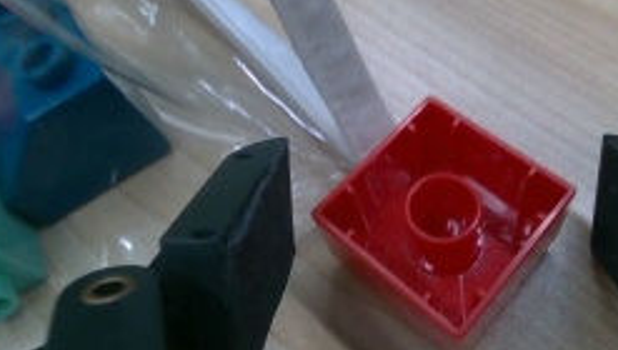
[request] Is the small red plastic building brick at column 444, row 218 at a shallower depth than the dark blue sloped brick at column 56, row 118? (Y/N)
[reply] Y.
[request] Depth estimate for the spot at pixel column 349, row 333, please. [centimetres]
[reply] 10.4 cm.
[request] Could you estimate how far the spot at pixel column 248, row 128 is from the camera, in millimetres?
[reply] 131 mm.
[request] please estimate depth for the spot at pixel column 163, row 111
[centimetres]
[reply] 13.9 cm.
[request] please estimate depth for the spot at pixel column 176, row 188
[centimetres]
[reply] 12.8 cm.
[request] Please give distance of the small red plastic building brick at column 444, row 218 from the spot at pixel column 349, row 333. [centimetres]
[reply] 3.2 cm.
